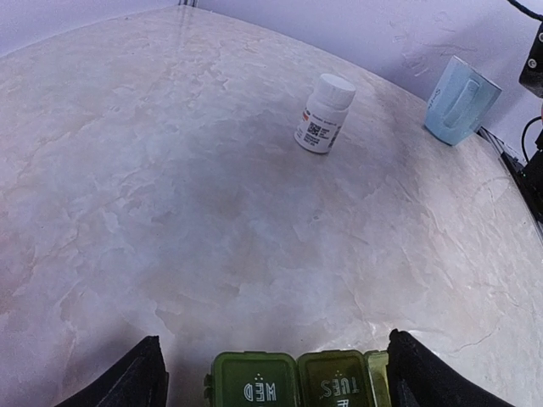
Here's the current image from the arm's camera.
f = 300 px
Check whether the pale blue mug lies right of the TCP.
yes

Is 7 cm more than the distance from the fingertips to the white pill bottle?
no

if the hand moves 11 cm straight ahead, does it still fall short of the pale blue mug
yes

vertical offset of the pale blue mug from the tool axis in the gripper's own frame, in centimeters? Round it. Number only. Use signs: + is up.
7

